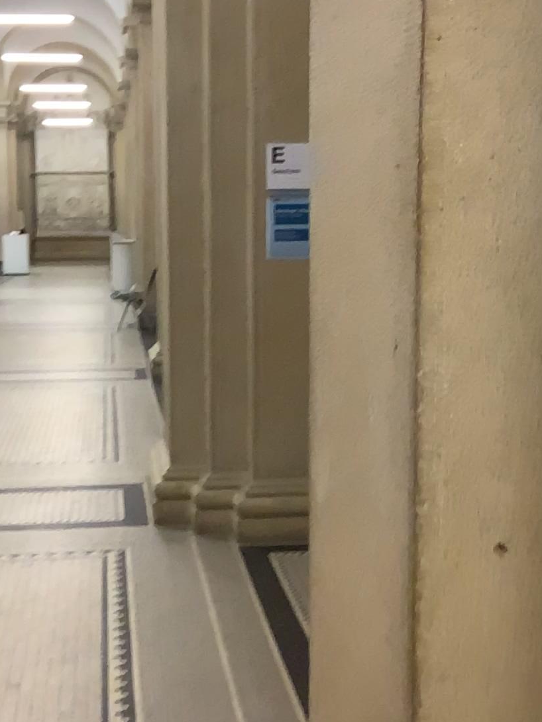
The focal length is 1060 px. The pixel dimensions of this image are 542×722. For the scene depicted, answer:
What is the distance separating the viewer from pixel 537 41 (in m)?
1.03

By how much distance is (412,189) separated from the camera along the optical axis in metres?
1.04

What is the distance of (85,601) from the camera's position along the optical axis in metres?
4.11

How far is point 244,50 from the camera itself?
4706 mm

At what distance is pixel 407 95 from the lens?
103 cm

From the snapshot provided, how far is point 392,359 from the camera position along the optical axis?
3.60ft

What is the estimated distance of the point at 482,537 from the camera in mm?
1090

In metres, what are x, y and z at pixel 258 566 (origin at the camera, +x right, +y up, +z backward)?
(-0.05, -0.88, -4.54)

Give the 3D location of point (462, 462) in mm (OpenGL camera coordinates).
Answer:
(190, -101, -1075)

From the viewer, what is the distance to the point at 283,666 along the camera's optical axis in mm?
3575

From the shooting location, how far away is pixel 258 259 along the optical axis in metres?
4.81
